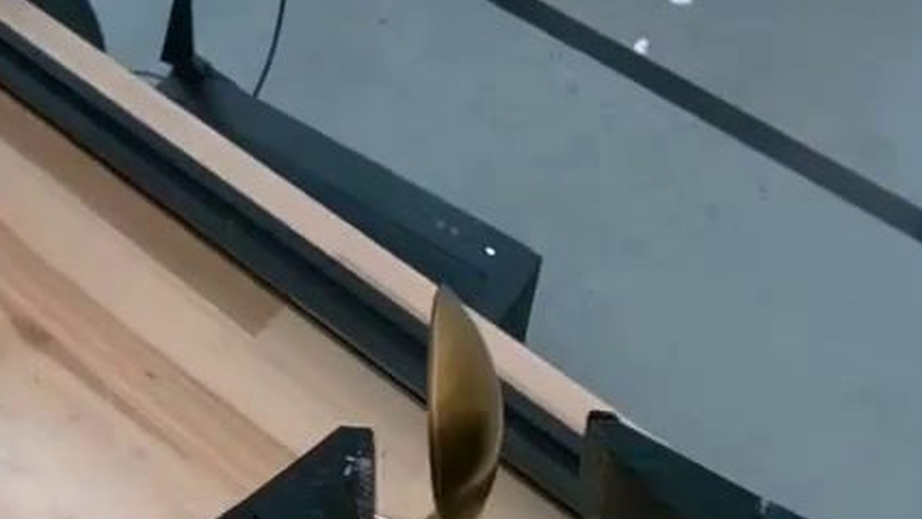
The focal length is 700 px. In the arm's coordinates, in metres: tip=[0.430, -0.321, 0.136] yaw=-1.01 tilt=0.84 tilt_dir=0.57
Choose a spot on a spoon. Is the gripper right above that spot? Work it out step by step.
Spoon: at (462, 379)
Where the gripper would land: (489, 437)
Gap right in the image ~ -0.005 m
Gap up in the image ~ 0.008 m
Image right, in the arm's axes = (cos(yaw), sin(yaw)) = (cos(-1.01), sin(-1.01)) = (0.532, -0.847)
Image up, in the arm's axes = (-sin(yaw), cos(yaw)) = (0.847, 0.532)
Move = gap right * image right + gap up * image up = -0.005 * (0.532, -0.847) + 0.008 * (0.847, 0.532) = (0.004, 0.008) m
Goal = tip + move = (0.430, -0.321) + (0.004, 0.008) = (0.434, -0.313) m
Distance to move = sqrt(0.004**2 + 0.008**2) = 0.009 m
Lined up (within 0.02 m)? 0.009 < 0.02, so yes
